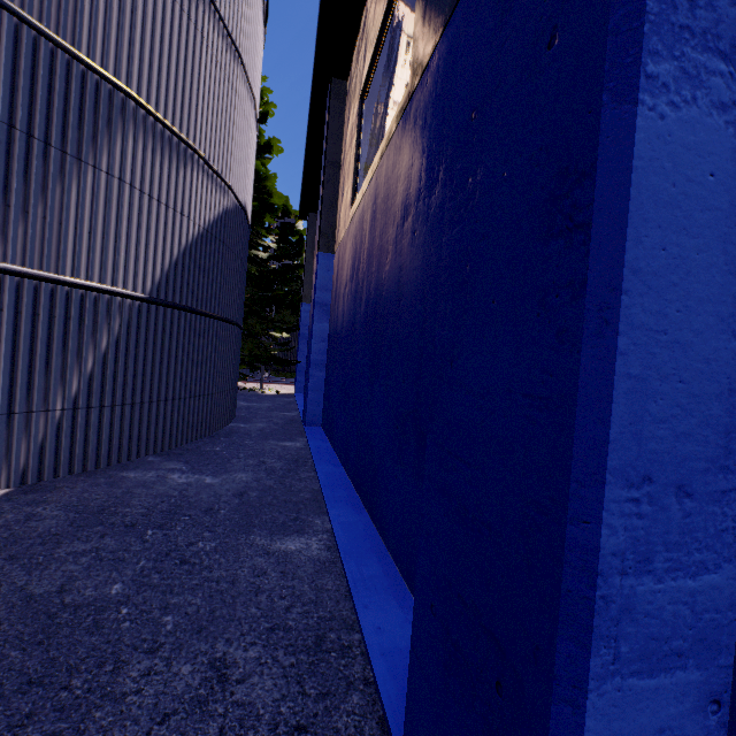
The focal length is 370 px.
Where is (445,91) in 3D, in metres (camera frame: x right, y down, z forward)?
(0.68, -2.41, 3.21)

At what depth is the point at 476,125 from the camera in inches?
59.3

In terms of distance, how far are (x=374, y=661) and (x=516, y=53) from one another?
3221 millimetres

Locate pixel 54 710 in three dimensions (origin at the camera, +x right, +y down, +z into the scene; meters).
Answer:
(-1.67, 1.82, 1.96)

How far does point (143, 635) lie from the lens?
2.51m

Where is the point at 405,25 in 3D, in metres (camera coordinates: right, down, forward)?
(0.53, -4.86, 5.22)

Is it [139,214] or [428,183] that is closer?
[428,183]

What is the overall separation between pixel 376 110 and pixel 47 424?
7.40 metres

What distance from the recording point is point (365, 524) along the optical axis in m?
4.41

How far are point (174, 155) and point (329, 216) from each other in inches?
181

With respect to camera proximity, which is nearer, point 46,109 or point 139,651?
point 139,651

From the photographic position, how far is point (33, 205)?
4.78 metres

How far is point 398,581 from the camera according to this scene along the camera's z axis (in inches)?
130

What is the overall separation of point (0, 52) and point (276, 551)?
21.8 ft

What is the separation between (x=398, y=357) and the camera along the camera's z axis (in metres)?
3.96

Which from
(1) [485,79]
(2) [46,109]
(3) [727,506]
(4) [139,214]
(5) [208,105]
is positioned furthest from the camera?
(5) [208,105]

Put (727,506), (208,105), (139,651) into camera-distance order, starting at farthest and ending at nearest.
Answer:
(208,105), (139,651), (727,506)

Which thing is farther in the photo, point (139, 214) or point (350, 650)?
point (139, 214)

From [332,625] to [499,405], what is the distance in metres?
2.48

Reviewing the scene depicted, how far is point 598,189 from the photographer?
2.89 feet

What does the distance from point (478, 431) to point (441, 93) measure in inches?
133

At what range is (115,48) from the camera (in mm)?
5543

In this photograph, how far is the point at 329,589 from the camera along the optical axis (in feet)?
10.4
